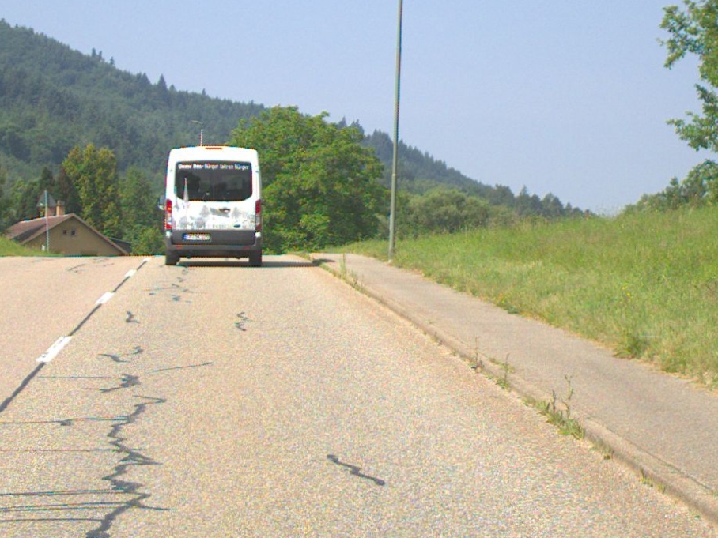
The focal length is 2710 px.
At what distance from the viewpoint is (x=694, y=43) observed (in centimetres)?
5531

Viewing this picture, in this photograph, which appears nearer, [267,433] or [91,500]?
[91,500]

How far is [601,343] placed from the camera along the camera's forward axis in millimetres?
26712

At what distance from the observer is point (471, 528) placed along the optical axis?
12.6 m

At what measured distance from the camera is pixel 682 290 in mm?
27441

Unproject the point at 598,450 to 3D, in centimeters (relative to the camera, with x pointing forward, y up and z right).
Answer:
(1620, -108, 142)

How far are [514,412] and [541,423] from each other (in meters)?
0.93

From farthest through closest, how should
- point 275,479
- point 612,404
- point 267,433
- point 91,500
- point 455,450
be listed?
1. point 612,404
2. point 267,433
3. point 455,450
4. point 275,479
5. point 91,500

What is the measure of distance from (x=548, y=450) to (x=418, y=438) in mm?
1133

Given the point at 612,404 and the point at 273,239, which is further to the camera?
the point at 273,239

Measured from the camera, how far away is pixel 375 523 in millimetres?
12907

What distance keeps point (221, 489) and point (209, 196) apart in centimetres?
4053

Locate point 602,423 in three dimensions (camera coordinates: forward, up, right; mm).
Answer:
(17291, -978, 1546)

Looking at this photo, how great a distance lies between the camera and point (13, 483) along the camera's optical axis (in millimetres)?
14533

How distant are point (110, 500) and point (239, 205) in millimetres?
40945

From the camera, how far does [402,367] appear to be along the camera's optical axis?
23.8 m

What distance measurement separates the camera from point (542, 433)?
17.4 meters

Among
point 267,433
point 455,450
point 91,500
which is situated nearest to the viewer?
point 91,500

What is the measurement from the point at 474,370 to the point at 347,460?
303 inches

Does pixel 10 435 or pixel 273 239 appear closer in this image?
pixel 10 435

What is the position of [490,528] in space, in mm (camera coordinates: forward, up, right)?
(12618, -1195, 610)

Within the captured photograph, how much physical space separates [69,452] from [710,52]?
4054cm

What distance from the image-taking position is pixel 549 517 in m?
12.9
